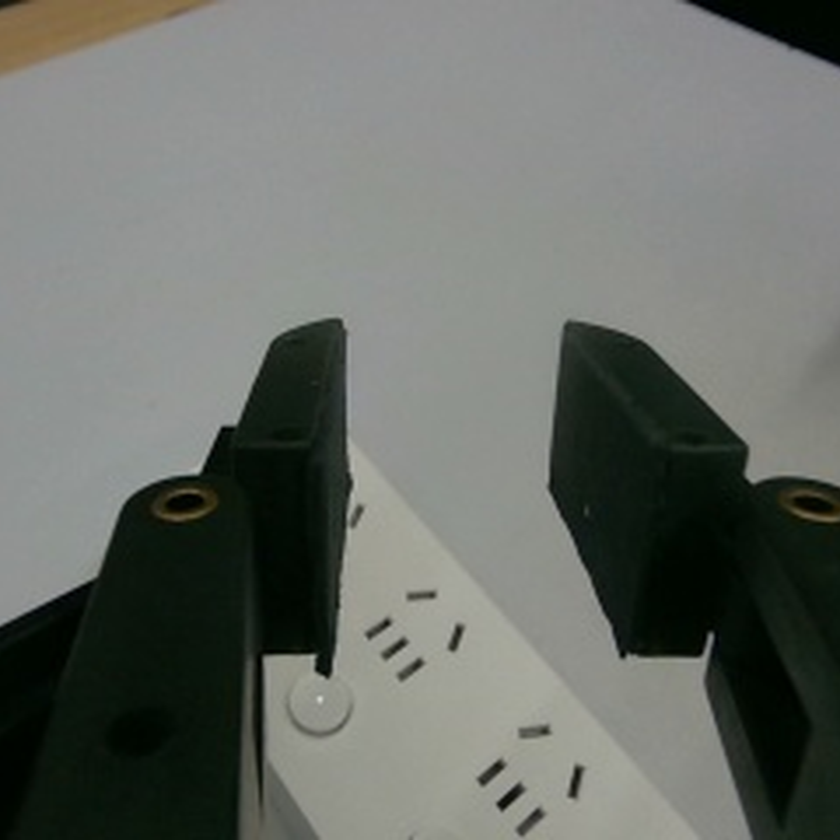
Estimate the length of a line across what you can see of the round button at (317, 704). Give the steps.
Real size ~ 1.4 cm
Edges: (288, 697), (349, 713)
Size in the image = sqrt((349 - 288)**2 + (713 - 697)**2) = 63 px
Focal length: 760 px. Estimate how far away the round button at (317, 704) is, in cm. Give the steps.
Depth = focal length * real size / size in the image = 760 * 1.4 / 63 = 16.9 cm
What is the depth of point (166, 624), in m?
0.061
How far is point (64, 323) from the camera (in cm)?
28.1
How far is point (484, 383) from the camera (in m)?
0.284
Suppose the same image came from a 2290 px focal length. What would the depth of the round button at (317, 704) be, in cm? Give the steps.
Depth = focal length * real size / size in the image = 2290 * 1.4 / 63 = 50.9 cm
